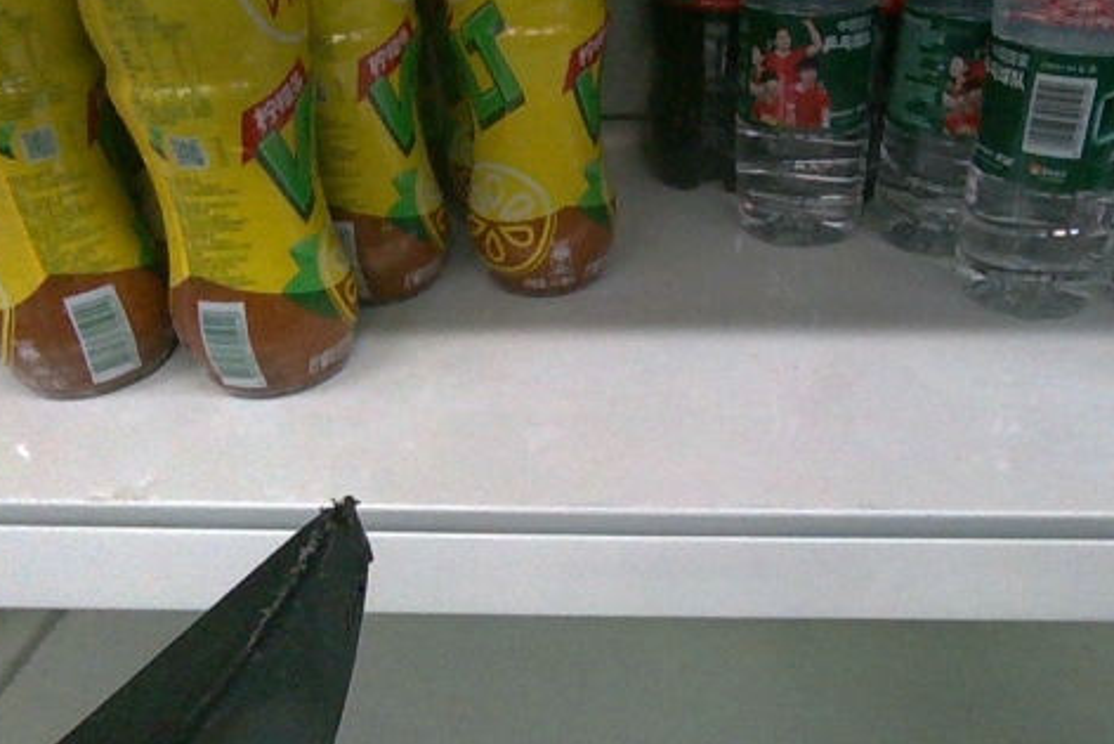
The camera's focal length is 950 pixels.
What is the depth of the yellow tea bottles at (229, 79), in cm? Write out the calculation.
Real size ≈ 6.1 cm
Edge pixels: (120, 112), (308, 56)
Size in pixels = √((308 − 120)² + (112 − 56)²) = 196 px
Distance from the camera = focal length × real size / size in pixels = 950 × 6.1 / 196 = 29.6 cm
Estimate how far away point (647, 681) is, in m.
0.546
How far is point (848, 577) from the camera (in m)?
0.305
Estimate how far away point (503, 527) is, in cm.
31.2
